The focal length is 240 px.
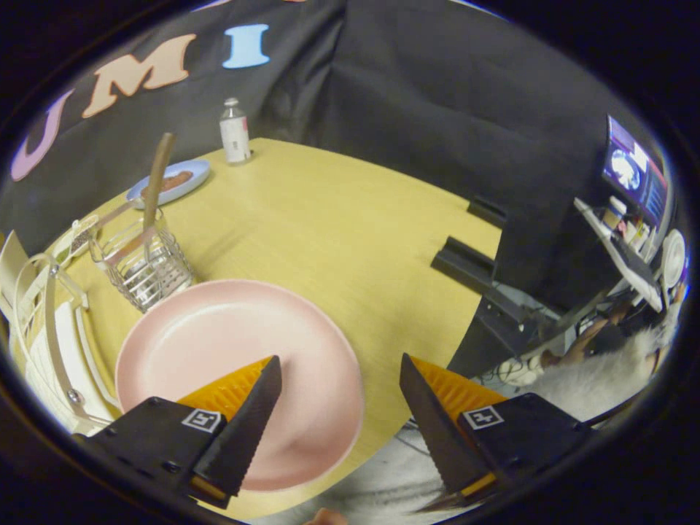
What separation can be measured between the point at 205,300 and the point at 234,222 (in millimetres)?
158

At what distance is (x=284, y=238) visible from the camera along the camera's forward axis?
0.287 metres

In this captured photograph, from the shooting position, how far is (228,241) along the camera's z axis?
0.902 ft

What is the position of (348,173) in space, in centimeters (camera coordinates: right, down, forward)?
(-0.3, -21.4, 46.6)

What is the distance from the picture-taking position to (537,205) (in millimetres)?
645

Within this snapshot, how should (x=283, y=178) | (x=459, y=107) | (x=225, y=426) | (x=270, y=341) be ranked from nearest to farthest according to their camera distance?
(x=225, y=426) < (x=270, y=341) < (x=283, y=178) < (x=459, y=107)

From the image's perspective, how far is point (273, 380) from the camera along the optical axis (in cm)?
12.2

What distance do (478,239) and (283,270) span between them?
0.286 m

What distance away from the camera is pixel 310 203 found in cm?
35.8

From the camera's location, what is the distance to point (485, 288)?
23.5 cm

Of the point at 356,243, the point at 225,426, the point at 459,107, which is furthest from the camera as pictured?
the point at 459,107

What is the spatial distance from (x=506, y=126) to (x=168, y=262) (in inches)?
38.34

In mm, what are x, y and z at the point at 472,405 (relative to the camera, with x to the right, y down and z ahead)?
(53, 70, 75)

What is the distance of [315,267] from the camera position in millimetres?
253

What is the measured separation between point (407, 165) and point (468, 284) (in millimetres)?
872

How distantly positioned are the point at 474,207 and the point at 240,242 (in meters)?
0.386

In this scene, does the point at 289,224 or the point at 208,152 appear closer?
the point at 289,224

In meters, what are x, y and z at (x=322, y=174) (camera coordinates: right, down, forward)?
(-0.054, -0.204, 0.452)

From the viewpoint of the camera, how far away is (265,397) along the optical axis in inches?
4.01

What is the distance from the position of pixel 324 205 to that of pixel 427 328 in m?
0.250

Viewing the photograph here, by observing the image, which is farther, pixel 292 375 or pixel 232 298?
pixel 232 298

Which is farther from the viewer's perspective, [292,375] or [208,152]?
[208,152]

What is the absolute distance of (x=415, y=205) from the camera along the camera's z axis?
1.253ft
